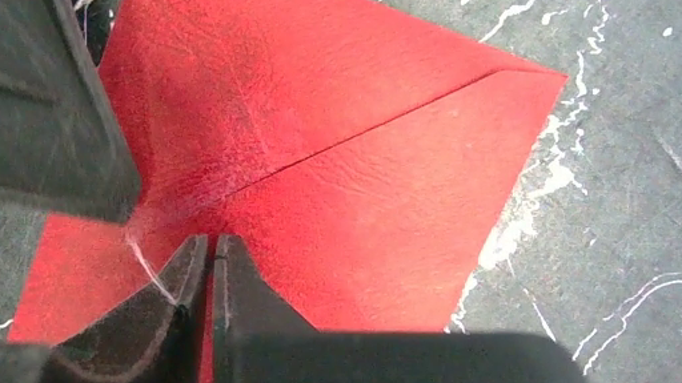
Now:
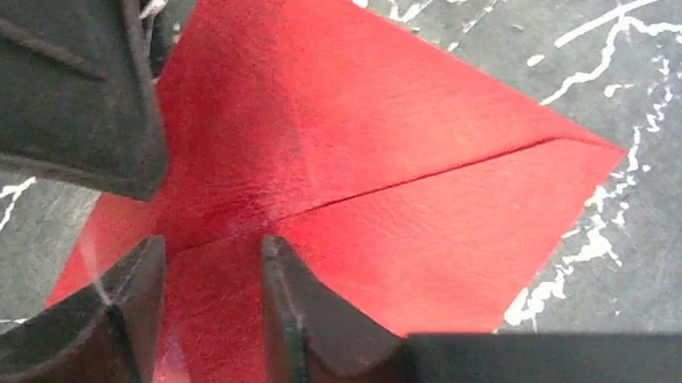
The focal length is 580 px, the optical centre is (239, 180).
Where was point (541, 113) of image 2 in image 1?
[479, 49]
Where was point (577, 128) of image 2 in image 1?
[518, 59]
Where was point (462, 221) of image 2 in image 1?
[421, 169]
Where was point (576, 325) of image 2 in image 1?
[553, 261]
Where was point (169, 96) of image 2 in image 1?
[112, 81]
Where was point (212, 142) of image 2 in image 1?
[161, 122]
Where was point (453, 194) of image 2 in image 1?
[407, 143]
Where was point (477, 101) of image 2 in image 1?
[416, 47]
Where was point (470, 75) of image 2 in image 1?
[405, 21]
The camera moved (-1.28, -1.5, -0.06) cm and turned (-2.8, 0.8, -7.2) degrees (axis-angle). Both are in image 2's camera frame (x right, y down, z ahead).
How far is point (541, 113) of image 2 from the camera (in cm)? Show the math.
Same point in image 1: (479, 49)
Lens distortion: small
Without the rotation = (479, 49) rotated by (2.8, -0.8, 7.2) degrees = (489, 51)
Shift in y = 51 - 113 = -62 px
Pixels from centre = 51 - 180 = -129 px
Depth = (focal length × move down - pixels from centre × move ahead) / shift = (580 × (-1.5) - (-129) × (-0.06)) / (-62) = (-870 - 7.74) / (-62) = -877.74 / (-62) = 14.2 cm
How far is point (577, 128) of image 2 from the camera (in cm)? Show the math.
Same point in image 1: (518, 59)
Lens distortion: small
Without the rotation = (518, 59) rotated by (2.8, -0.8, 7.2) degrees = (526, 66)
Shift in y = 66 - 128 = -62 px
Pixels from centre = 66 - 180 = -114 px
Depth = (focal length × move down - pixels from centre × move ahead) / shift = (580 × (-1.5) - (-114) × (-0.06)) / (-62) = (-870 - 6.84) / (-62) = -876.84 / (-62) = 14.1 cm
